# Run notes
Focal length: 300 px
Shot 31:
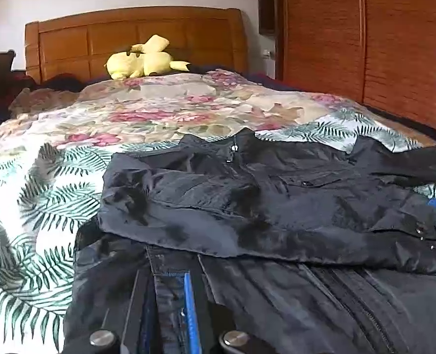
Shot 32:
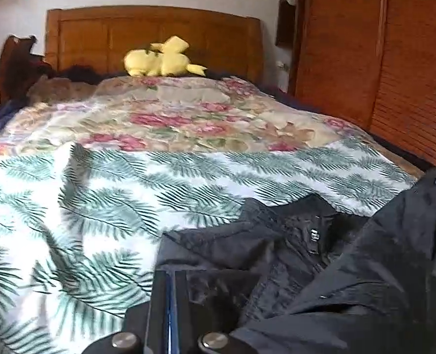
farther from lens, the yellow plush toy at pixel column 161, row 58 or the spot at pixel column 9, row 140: yellow plush toy at pixel column 161, row 58
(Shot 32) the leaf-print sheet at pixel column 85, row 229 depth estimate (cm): 43.0
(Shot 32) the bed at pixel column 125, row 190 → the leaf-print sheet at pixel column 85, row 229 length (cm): 15.4
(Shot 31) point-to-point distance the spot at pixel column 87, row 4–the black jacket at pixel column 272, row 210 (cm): 191.0
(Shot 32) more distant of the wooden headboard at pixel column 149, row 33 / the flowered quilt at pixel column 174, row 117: wooden headboard
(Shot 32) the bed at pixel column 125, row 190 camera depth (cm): 57.2
